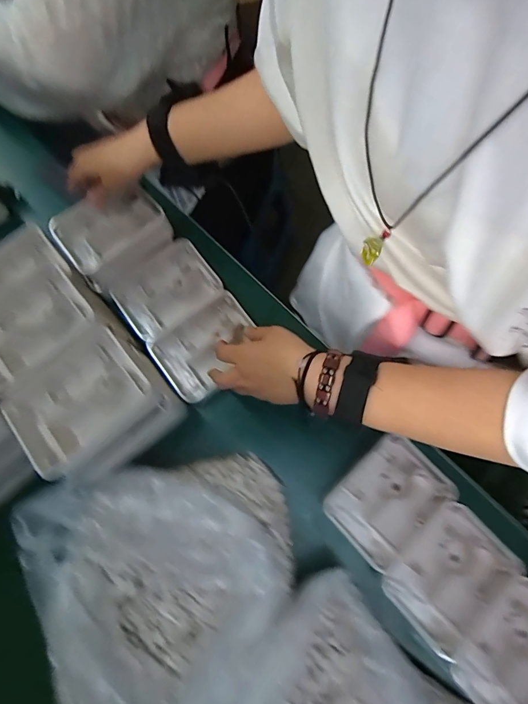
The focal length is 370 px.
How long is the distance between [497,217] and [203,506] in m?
0.38

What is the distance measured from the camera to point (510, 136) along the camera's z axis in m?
0.14

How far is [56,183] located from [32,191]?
0.167 feet

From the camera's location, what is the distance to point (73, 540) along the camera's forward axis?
16.08 inches

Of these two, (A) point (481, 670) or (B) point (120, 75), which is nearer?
(A) point (481, 670)

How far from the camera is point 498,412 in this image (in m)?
0.25

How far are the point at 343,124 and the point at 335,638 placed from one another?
0.45 meters

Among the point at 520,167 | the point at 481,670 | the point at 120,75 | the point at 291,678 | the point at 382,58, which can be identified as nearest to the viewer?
the point at 520,167

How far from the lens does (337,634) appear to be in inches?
14.70

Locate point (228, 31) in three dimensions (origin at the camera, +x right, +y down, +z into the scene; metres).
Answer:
(-0.057, -0.523, 0.583)

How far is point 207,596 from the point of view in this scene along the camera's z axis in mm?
407

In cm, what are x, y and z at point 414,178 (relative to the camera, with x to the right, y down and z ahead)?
(8.2, -9.5, 19.4)

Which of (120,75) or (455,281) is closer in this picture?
(455,281)

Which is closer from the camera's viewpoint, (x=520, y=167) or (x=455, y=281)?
(x=520, y=167)

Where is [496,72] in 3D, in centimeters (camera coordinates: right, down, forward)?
(9.2, -11.0, 13.6)

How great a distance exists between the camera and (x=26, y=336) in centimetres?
41.4

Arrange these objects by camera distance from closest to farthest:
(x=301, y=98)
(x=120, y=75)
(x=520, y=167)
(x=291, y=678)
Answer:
(x=520, y=167) → (x=301, y=98) → (x=291, y=678) → (x=120, y=75)

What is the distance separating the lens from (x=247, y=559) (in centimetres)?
37.9

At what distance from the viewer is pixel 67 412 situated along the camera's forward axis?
405mm

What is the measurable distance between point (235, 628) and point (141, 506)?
14.4 cm

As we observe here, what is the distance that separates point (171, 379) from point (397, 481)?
30.5cm

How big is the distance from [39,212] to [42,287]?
0.26 meters

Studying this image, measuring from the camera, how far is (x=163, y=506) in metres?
0.40
